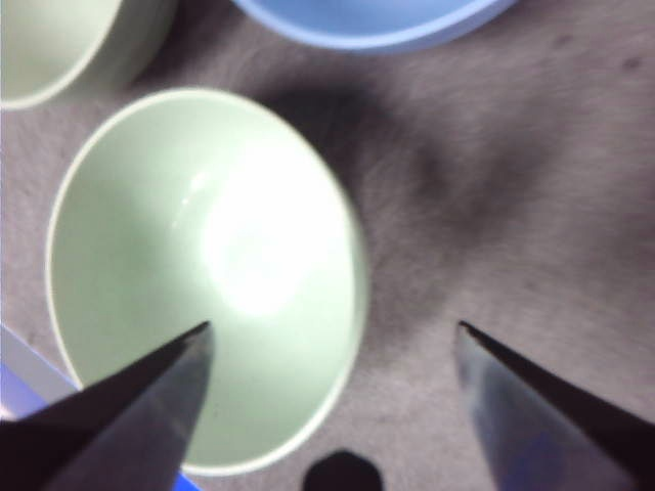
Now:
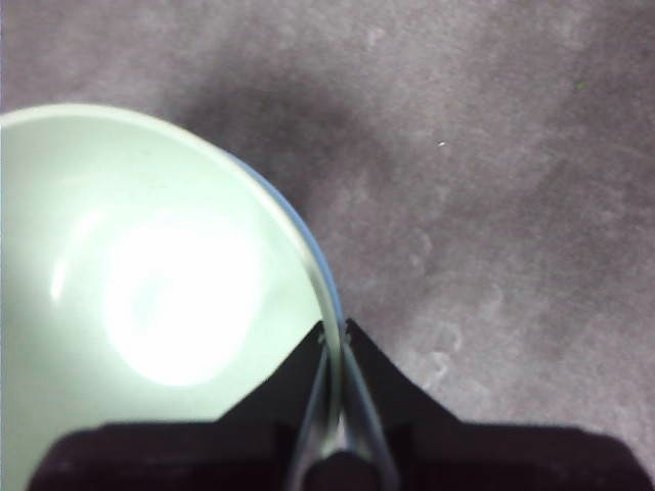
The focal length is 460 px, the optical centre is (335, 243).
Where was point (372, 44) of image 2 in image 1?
out of view
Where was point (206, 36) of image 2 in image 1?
out of view
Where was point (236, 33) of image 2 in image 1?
out of view
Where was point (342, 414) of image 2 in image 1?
on the gripper
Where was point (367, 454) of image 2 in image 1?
on the gripper
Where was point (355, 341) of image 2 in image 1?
on the gripper
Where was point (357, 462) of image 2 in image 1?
on the gripper
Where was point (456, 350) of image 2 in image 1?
out of view
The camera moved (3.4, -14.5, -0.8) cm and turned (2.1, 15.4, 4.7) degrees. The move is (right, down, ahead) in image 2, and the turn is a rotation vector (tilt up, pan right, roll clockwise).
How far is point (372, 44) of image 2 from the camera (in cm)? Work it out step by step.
In image 1: out of view, so can't triangulate
Depth ≈ 18.2 cm
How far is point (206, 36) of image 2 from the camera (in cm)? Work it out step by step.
In image 1: out of view, so can't triangulate
Depth ≈ 18.9 cm
